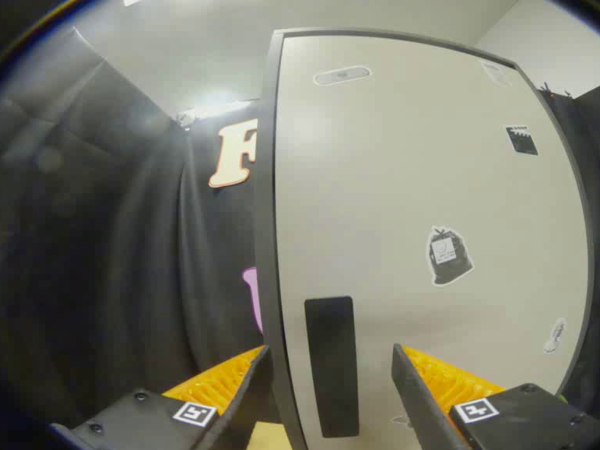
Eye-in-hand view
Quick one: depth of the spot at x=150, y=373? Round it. 0.52 meters
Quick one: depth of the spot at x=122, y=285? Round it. 0.56 meters
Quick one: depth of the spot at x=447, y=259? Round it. 0.15 meters
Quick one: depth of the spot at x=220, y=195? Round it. 0.88 meters
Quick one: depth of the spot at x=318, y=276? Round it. 0.16 meters
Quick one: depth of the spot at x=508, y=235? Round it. 0.14 meters
